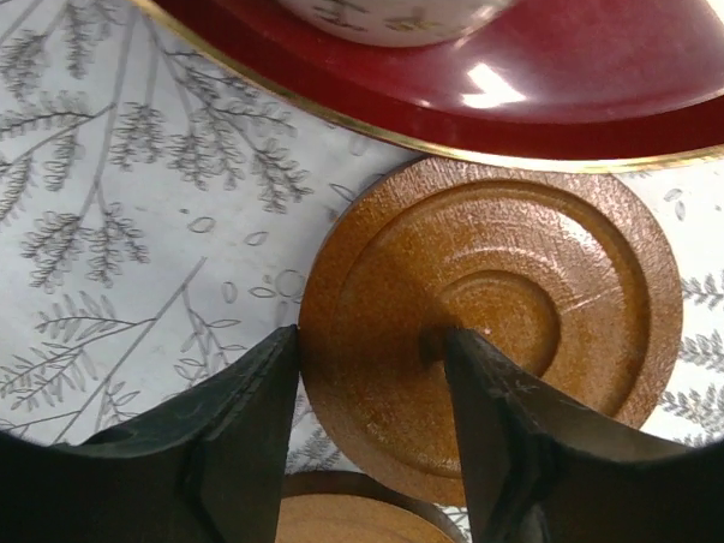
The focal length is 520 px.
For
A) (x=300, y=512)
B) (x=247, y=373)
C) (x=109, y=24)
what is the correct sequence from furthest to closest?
(x=300, y=512) → (x=109, y=24) → (x=247, y=373)

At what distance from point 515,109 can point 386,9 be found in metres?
0.059

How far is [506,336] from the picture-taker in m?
0.149

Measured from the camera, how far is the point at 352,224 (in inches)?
5.48

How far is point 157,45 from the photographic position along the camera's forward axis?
0.439 feet

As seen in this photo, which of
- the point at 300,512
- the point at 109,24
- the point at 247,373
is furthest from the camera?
the point at 300,512

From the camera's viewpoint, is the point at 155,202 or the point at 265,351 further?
the point at 155,202

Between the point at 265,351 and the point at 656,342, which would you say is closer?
the point at 265,351

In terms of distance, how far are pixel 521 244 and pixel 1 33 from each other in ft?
0.475

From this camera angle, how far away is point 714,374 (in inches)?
6.25

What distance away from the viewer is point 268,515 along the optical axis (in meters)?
0.103

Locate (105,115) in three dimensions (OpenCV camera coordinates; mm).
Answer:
(-67, -41, 139)

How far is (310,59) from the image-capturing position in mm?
122

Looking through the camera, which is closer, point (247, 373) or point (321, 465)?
point (247, 373)

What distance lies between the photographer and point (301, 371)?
0.486 ft

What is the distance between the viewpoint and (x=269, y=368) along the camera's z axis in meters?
0.106

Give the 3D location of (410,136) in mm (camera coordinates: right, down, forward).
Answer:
(11, -31, 120)

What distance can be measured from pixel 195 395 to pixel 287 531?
0.308 feet

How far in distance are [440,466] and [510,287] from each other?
0.195ft

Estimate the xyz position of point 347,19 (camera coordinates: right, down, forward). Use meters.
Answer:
(-0.003, -0.047, 0.097)

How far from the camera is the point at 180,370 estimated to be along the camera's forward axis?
15.8cm

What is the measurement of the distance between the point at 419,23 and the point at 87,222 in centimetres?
10.7
